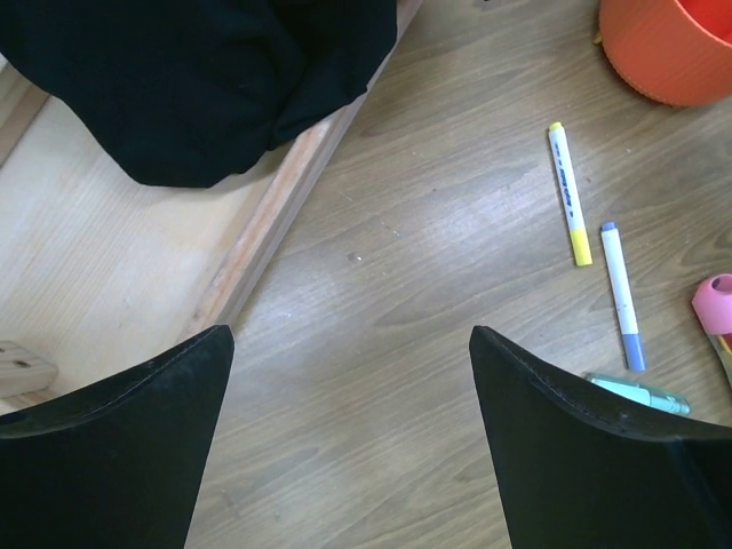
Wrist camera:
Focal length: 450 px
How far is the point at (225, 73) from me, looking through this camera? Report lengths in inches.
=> Around 10.5 in.
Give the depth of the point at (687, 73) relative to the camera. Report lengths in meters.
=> Its depth is about 0.330 m.
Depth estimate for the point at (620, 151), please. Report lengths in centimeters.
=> 38.4 cm from the camera.
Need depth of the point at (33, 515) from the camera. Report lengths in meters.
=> Around 0.064 m.
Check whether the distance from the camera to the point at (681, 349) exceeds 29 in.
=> No.
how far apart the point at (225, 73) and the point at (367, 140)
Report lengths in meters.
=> It comes to 0.136 m.
